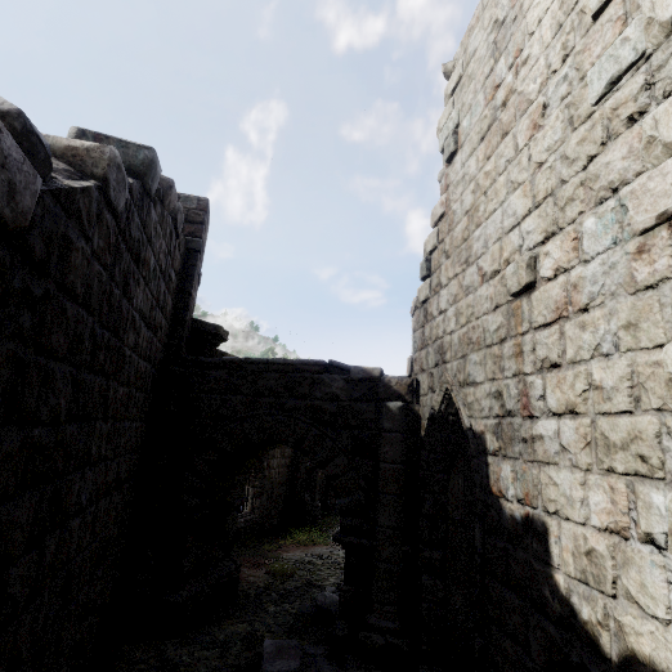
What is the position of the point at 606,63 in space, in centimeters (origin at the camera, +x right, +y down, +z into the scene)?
(216, -217, 336)

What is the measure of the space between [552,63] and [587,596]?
478cm

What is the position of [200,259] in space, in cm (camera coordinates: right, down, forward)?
(-315, -177, 949)

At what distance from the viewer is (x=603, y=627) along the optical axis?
2893 mm

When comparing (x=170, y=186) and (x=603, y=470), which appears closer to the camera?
(x=603, y=470)

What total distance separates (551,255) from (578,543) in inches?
96.7

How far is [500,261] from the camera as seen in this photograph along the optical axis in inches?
192

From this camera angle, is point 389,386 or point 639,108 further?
point 389,386

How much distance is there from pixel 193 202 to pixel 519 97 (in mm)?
6896

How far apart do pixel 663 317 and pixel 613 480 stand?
1.17m

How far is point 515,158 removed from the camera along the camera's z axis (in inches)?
187

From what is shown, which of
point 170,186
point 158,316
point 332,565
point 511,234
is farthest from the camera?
point 332,565

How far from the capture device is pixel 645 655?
2.56 metres

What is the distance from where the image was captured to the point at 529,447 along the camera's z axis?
395 cm

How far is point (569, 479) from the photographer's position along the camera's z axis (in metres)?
3.37

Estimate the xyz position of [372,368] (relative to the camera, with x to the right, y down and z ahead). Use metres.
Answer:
(0.67, 0.61, 7.57)

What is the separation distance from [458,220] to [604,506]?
442cm

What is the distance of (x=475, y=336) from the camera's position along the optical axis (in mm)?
5324

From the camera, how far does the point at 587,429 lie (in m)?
3.23

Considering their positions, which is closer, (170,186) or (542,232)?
(542,232)

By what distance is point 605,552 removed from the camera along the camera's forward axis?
2.94m

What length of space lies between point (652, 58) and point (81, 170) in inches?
173

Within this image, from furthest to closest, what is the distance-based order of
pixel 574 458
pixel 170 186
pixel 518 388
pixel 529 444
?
pixel 170 186 → pixel 518 388 → pixel 529 444 → pixel 574 458
